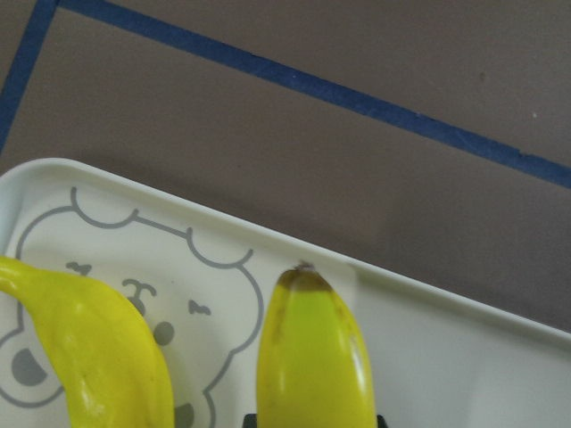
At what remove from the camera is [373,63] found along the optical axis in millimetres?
197

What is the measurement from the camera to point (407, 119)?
197mm

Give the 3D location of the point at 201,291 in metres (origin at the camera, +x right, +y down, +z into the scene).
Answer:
(-0.038, 0.034, 0.188)

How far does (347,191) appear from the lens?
0.194m

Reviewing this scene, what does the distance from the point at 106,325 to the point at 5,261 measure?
5.6cm

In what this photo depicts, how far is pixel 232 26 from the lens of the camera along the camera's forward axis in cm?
19.6

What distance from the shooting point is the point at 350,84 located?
196 mm

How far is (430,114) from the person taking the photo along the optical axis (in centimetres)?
19.7

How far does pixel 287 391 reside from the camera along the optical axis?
0.422 ft

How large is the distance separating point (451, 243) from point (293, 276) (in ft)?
0.295

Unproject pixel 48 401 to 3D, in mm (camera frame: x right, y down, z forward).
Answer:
(-105, 82, 183)

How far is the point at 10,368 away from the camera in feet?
0.601

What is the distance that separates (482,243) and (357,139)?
77 millimetres

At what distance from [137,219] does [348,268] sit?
0.098m

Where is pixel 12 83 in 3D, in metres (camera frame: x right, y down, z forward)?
(-0.126, -0.061, 0.191)

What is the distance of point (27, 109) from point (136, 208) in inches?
2.72

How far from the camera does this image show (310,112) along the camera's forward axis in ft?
0.640

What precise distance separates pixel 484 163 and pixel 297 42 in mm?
106
